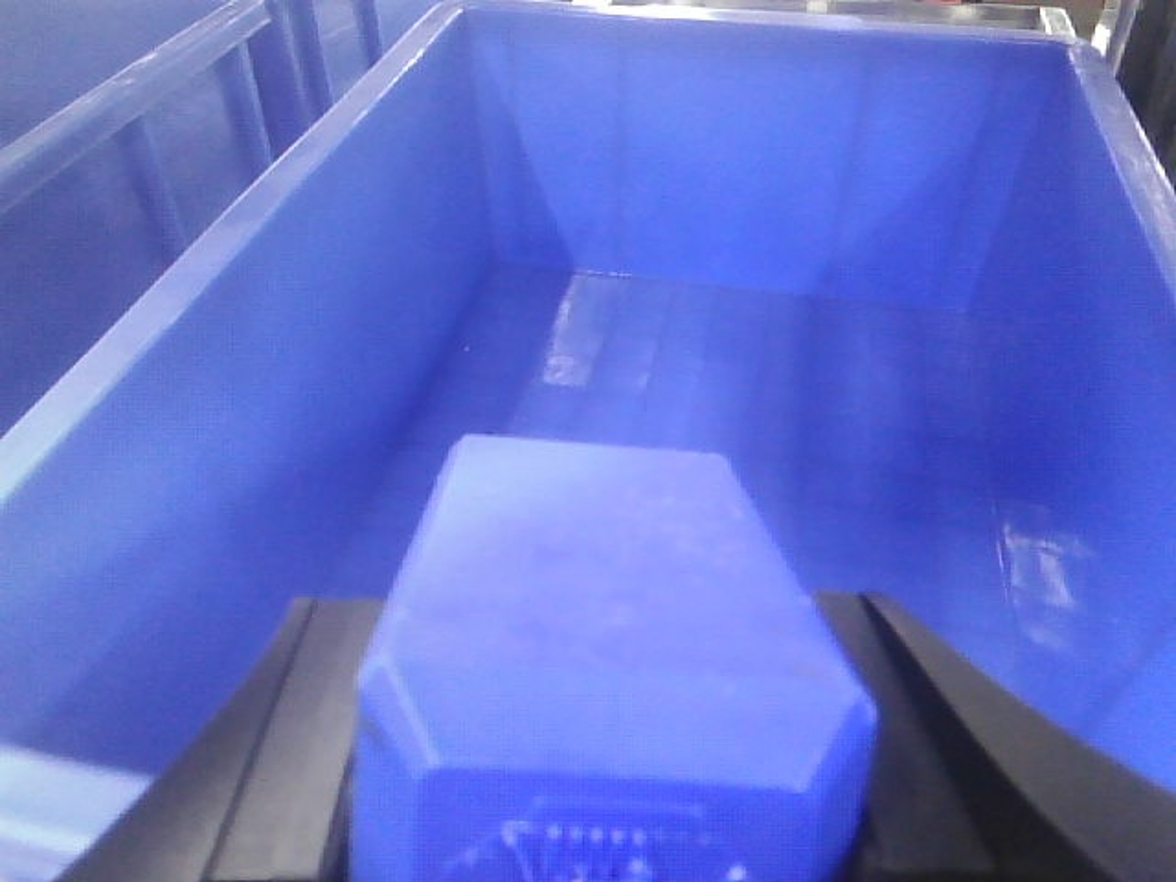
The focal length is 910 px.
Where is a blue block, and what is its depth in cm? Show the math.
Location: (610, 689)
Edge pixels: (366, 658), (842, 658)
Size in pixels = 842 - 366 = 476 px
Physical size ≈ 3.8 cm
Depth = focal length * physical size / size in pixels = 910 * 3.8 / 476 = 7.3 cm
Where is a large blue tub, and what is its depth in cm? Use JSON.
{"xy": [855, 258], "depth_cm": 56.0}
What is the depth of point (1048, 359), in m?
0.416
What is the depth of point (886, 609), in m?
0.103
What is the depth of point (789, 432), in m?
0.490
